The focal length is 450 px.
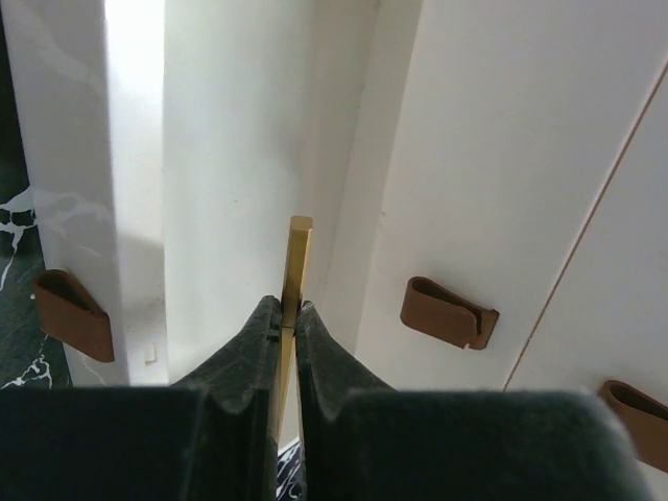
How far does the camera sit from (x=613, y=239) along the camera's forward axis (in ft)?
0.466

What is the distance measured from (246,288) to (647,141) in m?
0.200

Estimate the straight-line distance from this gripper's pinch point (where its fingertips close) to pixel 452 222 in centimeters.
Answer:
7.5

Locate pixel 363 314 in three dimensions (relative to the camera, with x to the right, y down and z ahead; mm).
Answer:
(15, 33, 235)

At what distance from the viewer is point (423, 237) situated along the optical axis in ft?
0.630

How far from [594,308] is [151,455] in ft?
0.505

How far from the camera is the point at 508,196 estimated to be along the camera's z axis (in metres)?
0.161

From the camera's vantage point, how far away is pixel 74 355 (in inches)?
6.90

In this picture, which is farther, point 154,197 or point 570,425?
point 154,197

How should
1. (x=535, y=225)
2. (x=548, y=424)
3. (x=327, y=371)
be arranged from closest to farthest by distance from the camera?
(x=548, y=424) < (x=327, y=371) < (x=535, y=225)

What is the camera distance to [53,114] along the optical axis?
117 mm

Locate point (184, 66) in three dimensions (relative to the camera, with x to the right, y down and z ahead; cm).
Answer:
(-6.1, -7.5, 17.9)

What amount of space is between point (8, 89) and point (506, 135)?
0.167 meters

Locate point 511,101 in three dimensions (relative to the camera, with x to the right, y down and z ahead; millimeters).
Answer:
(57, -48, 151)

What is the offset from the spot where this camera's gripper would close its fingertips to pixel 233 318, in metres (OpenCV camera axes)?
(-0.046, 0.022, 0.122)

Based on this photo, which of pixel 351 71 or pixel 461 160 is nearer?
pixel 461 160

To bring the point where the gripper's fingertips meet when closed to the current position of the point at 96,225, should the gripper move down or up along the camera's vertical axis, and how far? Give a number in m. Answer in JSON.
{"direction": "up", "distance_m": 0.026}

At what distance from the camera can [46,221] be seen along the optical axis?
0.147 meters

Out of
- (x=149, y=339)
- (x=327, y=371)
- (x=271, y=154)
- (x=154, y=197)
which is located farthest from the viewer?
(x=271, y=154)

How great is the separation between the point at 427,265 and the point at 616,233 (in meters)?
0.072

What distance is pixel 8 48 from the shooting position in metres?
0.128

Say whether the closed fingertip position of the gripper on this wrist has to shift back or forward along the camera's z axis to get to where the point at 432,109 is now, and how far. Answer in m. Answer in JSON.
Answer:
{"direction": "forward", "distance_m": 0.023}

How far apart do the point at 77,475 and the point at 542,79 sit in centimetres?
15.6

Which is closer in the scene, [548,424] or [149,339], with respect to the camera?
[548,424]

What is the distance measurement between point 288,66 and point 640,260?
0.166 metres

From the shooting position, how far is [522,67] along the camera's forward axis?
146 mm

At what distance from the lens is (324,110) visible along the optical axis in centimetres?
24.9
